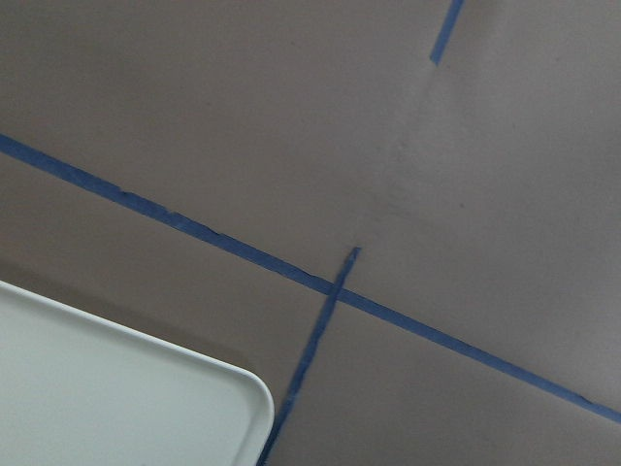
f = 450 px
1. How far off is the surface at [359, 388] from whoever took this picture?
35.8 centimeters
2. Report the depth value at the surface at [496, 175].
40.6 centimeters
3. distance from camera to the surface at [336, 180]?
34.4 centimeters
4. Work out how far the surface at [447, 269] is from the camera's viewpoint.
38.8 centimeters
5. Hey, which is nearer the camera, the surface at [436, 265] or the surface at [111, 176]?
the surface at [111, 176]
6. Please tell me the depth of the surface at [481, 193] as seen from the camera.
40.0 centimeters
